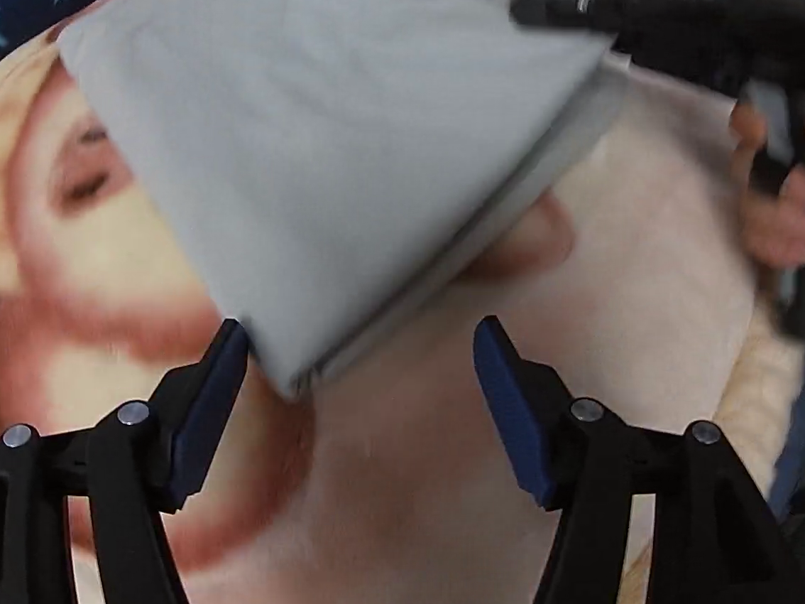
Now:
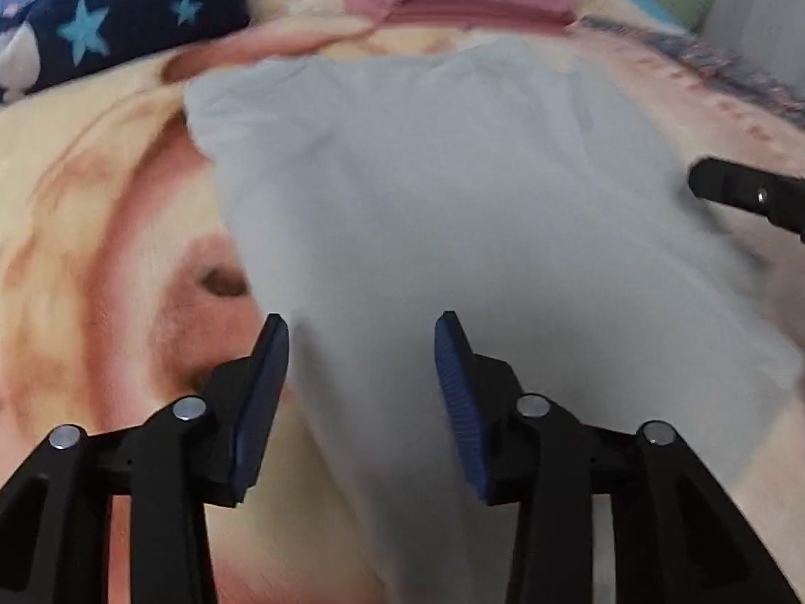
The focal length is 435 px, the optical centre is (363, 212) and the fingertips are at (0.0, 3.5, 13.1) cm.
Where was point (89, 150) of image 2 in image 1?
out of view
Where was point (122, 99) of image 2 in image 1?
[19, 64]
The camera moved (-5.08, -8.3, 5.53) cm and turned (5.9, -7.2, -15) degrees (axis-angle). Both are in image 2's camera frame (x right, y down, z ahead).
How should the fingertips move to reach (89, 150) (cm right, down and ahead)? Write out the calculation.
Match in image 1: out of view, so can't triangulate
Depth by eye ≈ 20.9 cm
Right of the camera ≈ -15.5 cm
Down from the camera ≈ -3.5 cm
From the fingertips = (right, down, depth) - fingertips = (-15.5, -3.5, 20.9) - (0.0, 3.5, 13.1) = (-15.5, -7.0, 7.8) cm
Would the fingertips close on that exact spot? no
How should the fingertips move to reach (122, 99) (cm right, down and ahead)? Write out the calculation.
Match in image 1: (19, 64)
Lens distortion: too large to triangulate
Depth by eye ≈ 24.0 cm
Right of the camera ≈ -15.4 cm
Down from the camera ≈ -7.2 cm
From the fingertips = (right, down, depth) - fingertips = (-15.4, -7.2, 24.0) - (0.0, 3.5, 13.1) = (-15.4, -10.7, 10.9) cm
Would the fingertips close on that exact spot? no
